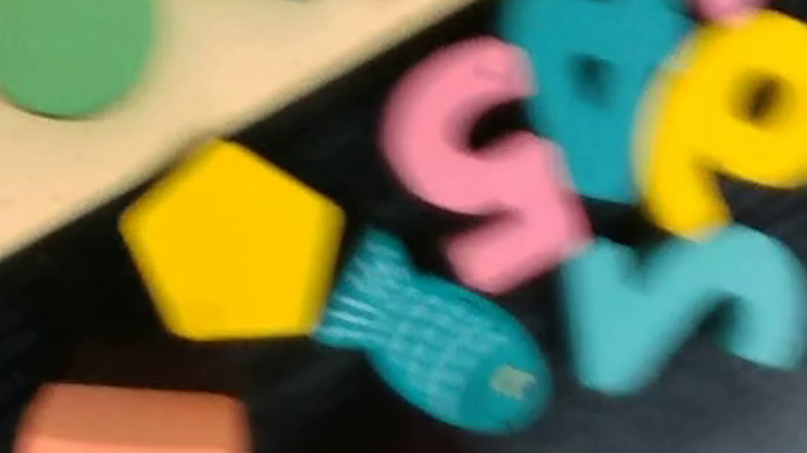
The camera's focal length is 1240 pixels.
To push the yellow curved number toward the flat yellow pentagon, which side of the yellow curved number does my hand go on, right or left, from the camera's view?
Right.
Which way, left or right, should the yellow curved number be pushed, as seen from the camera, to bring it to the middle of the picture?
Left.
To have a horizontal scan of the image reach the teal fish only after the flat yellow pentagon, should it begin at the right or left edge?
Left.
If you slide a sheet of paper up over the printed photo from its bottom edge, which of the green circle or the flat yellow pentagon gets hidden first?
The flat yellow pentagon.
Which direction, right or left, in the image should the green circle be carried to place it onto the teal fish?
Right.
